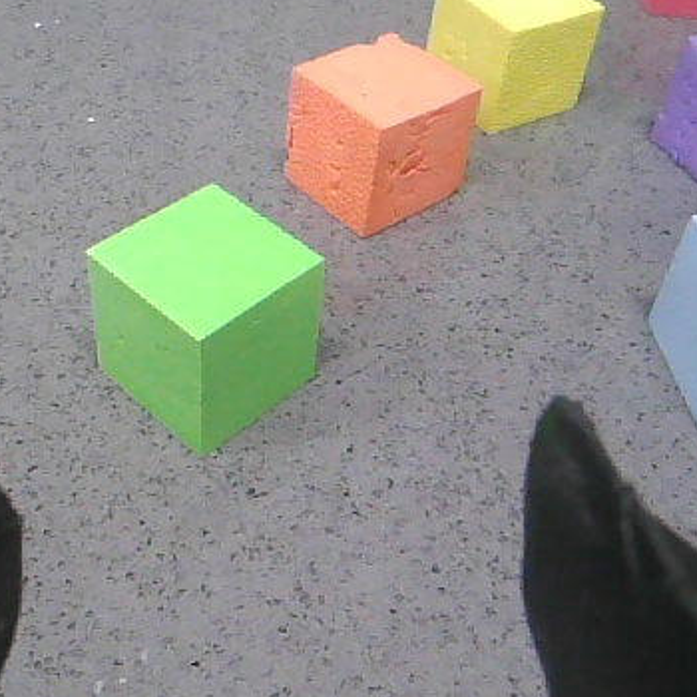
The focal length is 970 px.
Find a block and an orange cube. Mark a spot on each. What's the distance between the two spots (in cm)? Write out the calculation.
Block: at (206, 291), depth ≈ 32.8 cm
Orange cube: at (383, 112), depth ≈ 41.4 cm
Gap in the image plane ≈ 10.3 cm
Depth gap = 41.4 − 32.8 = 8.6 cm
Total distance = √(gap in the image plane² + depth gap²) = √(10.3² + 8.6²) = 13.4 cm
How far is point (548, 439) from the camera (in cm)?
11.1
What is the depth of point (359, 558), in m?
0.328
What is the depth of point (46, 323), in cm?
39.9
